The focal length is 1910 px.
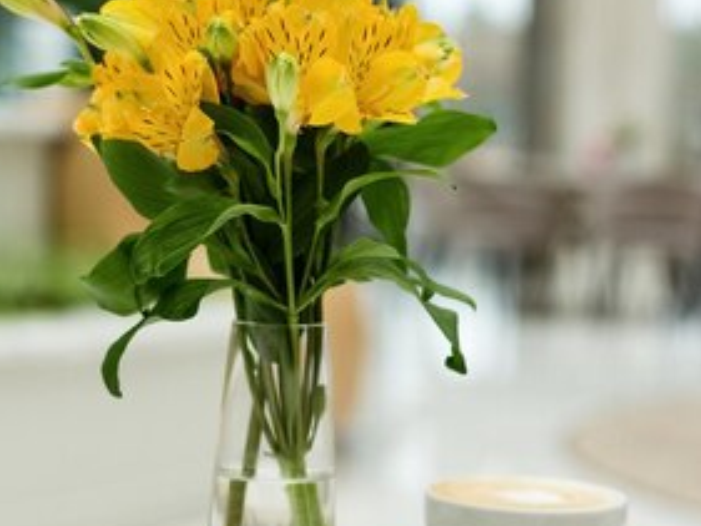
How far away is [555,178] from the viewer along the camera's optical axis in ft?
41.4

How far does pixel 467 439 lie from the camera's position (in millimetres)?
6853

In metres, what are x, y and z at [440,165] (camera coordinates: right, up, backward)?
(0.08, 0.09, -1.72)

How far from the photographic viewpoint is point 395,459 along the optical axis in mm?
6340

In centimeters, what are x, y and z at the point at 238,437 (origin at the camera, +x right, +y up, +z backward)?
(-10, -15, -165)

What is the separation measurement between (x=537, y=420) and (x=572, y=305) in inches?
237

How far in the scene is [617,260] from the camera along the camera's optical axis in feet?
40.9

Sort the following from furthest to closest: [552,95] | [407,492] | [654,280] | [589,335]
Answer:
[552,95]
[654,280]
[589,335]
[407,492]

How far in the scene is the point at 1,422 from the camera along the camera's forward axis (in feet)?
15.4

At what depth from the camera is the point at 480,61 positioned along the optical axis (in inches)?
852

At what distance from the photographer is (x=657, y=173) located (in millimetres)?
12820

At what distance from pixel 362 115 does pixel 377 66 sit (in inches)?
1.8

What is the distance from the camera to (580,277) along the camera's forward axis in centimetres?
1369

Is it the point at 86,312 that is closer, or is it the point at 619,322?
the point at 86,312

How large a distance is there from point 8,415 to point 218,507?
314 centimetres

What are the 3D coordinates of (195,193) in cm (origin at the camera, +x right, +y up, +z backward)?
(-13, 6, -163)

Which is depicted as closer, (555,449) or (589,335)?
(555,449)

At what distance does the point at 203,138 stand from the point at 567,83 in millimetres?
13094

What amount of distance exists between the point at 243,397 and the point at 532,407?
6166 mm

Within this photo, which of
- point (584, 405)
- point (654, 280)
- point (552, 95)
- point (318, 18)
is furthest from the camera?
point (552, 95)

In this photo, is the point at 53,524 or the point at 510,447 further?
the point at 510,447

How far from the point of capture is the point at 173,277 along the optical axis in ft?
5.39

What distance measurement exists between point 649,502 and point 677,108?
16047 millimetres
